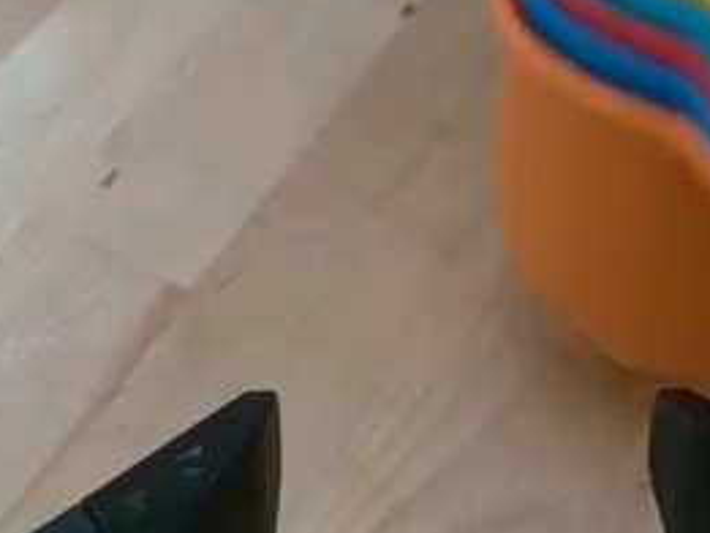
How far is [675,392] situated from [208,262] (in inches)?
4.41

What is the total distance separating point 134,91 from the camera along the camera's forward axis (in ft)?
0.732

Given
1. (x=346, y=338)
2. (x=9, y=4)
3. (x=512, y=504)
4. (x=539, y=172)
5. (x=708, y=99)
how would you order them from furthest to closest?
1. (x=9, y=4)
2. (x=346, y=338)
3. (x=512, y=504)
4. (x=539, y=172)
5. (x=708, y=99)

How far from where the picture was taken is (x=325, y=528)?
0.510ft

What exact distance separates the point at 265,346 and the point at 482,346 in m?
0.043

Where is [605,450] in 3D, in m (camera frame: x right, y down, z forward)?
(0.045, 0.033, 0.155)

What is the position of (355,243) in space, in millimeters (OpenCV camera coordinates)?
(0, -5, 188)

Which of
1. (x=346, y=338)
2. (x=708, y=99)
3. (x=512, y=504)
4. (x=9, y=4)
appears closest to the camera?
(x=708, y=99)

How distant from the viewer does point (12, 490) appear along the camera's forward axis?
0.552 ft

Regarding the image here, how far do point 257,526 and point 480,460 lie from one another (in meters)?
0.070

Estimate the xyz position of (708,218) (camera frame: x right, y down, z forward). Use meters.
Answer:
(0.045, -0.006, 0.112)

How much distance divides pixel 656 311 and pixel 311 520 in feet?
0.231

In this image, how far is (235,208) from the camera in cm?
19.8

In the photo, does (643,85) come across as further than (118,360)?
No

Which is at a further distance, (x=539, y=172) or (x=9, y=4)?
(x=9, y=4)

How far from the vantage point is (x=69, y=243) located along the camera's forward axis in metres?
0.200

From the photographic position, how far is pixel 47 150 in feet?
0.709

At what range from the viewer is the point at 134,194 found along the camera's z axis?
0.204 meters

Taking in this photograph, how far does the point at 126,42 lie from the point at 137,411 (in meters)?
0.107

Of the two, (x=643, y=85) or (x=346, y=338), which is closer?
(x=643, y=85)

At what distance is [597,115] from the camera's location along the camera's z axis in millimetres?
114

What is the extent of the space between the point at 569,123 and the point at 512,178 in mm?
22

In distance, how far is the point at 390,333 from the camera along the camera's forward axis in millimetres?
174
